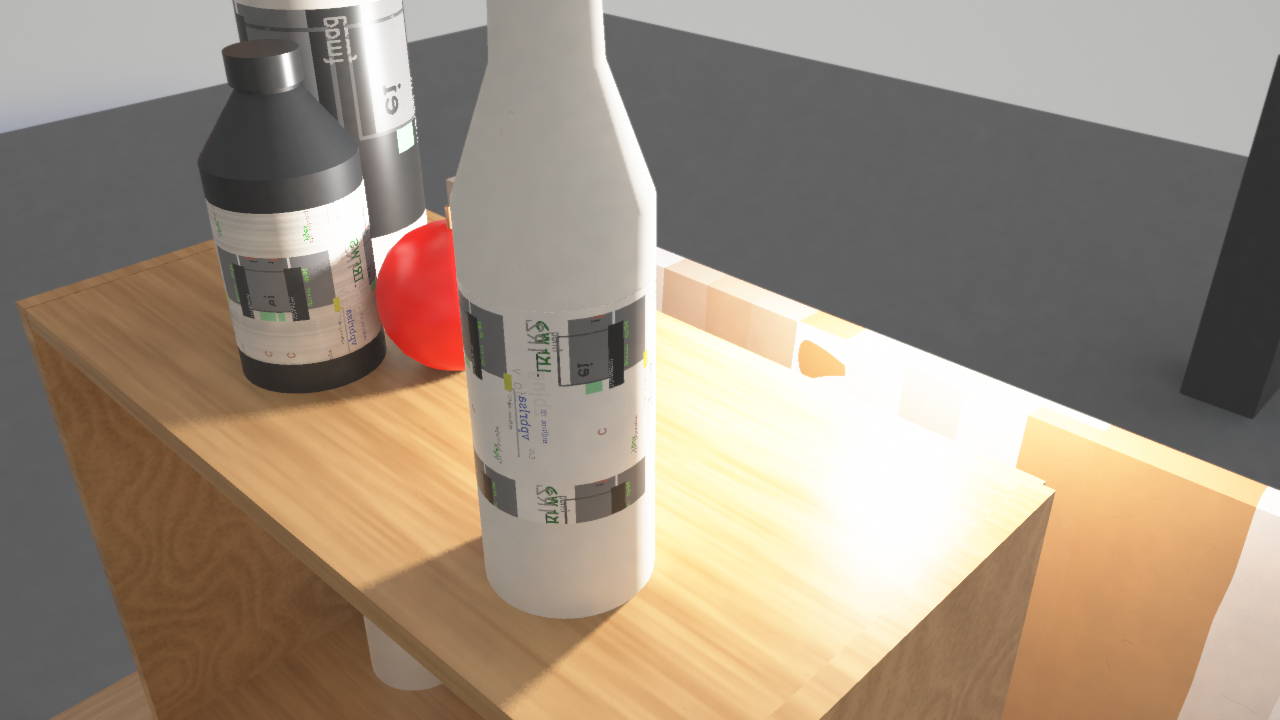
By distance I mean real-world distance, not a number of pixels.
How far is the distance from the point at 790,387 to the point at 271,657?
1.528 feet

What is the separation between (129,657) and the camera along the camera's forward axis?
1.924 meters

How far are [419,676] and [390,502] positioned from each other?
1.183 ft

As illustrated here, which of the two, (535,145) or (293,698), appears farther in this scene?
(293,698)

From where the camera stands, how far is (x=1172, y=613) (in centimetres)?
53.0

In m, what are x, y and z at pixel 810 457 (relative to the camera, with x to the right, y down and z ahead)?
(0.069, 0.039, 0.439)

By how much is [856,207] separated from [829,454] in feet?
11.090

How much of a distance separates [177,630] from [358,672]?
0.126 metres

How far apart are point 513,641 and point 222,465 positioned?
0.160 meters

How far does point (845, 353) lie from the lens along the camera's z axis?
61.6cm

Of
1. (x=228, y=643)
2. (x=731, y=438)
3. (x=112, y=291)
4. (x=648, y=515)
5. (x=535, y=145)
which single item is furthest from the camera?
(x=228, y=643)

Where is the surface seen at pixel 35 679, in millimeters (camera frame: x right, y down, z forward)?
(-1048, 554, 1880)

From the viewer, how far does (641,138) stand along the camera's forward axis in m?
4.334

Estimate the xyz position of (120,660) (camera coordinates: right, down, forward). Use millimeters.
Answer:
(-919, 532, 1918)

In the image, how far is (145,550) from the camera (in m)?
0.653

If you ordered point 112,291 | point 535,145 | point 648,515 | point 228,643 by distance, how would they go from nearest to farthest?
1. point 535,145
2. point 648,515
3. point 112,291
4. point 228,643

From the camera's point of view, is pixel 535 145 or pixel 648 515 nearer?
pixel 535 145

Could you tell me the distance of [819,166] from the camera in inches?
159.56

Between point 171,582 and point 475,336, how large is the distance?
1.494ft

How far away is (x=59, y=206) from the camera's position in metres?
3.737

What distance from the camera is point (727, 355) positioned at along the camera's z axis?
20.09 inches

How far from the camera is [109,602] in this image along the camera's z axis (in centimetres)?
204.5

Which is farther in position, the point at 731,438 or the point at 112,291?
the point at 112,291
